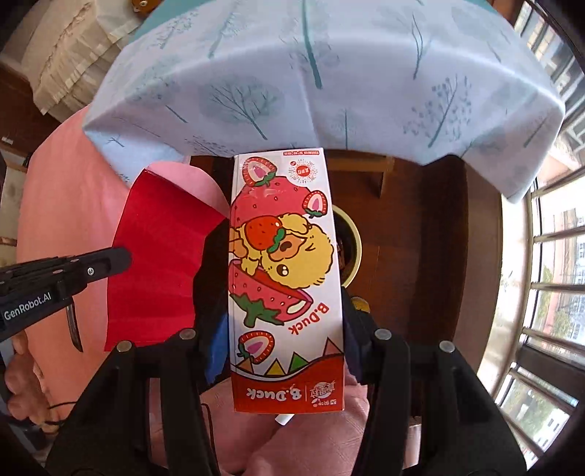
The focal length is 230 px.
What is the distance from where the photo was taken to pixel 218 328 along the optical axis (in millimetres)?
83

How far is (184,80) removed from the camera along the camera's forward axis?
17.1 centimetres

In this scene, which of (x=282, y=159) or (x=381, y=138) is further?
(x=381, y=138)

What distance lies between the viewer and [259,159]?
127 mm

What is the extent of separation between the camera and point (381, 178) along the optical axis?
0.712 meters

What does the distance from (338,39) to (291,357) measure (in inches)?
8.49

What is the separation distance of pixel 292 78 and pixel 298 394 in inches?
8.99

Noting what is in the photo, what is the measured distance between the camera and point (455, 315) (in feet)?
1.879

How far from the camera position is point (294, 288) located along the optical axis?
0.101 metres

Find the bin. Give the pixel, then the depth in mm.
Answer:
(353, 238), 532 mm

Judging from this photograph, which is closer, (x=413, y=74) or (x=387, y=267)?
(x=413, y=74)

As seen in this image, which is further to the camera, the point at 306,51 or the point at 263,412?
the point at 306,51

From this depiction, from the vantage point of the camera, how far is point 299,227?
0.112 meters

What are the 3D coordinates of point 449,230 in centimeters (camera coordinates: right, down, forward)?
(61.4, 0.0, 68.0)

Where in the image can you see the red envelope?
(157, 267)

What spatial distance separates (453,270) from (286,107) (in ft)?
2.603

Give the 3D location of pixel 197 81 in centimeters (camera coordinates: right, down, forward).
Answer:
(-8.6, -14.5, 17.3)

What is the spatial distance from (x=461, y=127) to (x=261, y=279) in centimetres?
26.8

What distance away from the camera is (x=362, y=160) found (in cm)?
58.0
